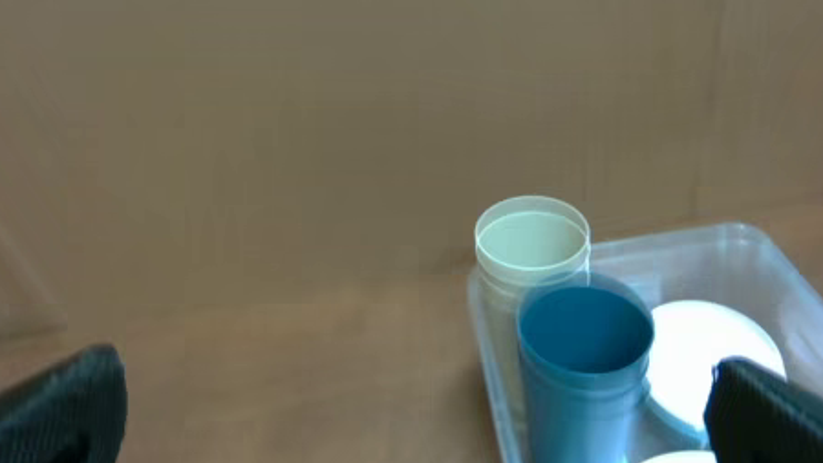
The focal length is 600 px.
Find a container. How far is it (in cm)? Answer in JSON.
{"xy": [717, 264], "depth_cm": 56.0}
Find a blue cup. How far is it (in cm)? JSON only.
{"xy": [584, 323], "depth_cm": 44.5}
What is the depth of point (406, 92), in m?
0.63
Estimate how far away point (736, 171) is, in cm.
72.7
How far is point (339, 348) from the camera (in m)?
0.68
